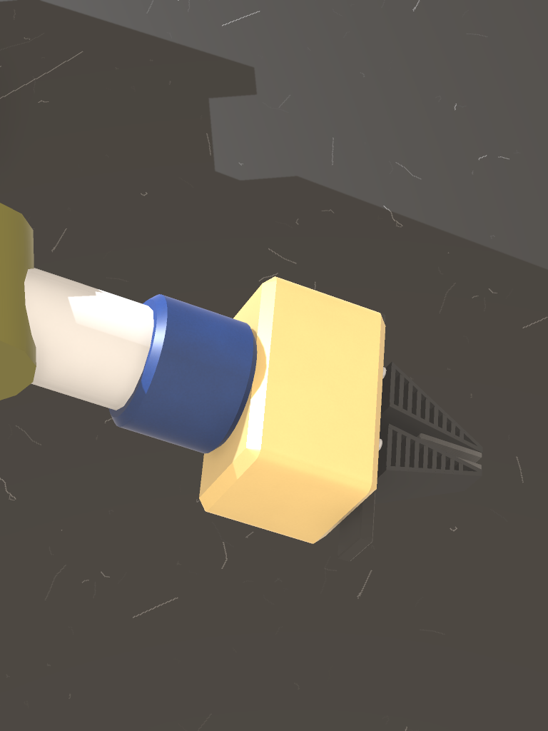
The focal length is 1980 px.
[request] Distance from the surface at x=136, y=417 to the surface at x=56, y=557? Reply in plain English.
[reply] The estimated distance from the surface at x=136, y=417 to the surface at x=56, y=557 is 27.1 cm.
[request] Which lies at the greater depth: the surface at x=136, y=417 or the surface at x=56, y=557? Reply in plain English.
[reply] Between the surface at x=136, y=417 and the surface at x=56, y=557, the more distant from the lens is the surface at x=56, y=557.
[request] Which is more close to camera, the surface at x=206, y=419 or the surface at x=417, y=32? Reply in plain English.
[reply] Of the surface at x=206, y=419 and the surface at x=417, y=32, the one in front from the camera's view is the surface at x=206, y=419.
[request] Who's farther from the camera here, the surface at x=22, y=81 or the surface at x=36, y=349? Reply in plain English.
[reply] Of the surface at x=22, y=81 and the surface at x=36, y=349, the one farther from the camera is the surface at x=22, y=81.
